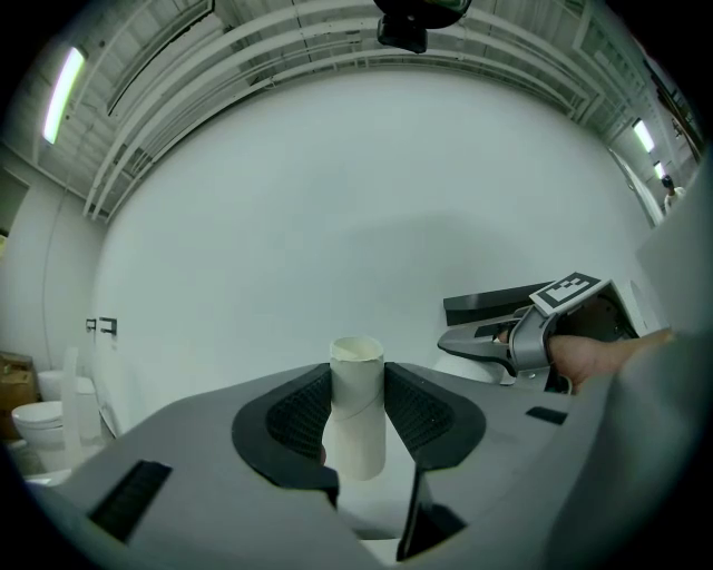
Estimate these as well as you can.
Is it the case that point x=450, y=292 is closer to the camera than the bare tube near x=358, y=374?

no

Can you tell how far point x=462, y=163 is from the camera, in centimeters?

36.8 centimeters

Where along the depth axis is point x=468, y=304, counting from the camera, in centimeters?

21.2 centimeters

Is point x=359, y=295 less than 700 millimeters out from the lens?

yes

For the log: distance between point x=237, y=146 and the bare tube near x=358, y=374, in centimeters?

95.7 centimeters

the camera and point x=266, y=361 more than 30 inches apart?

no

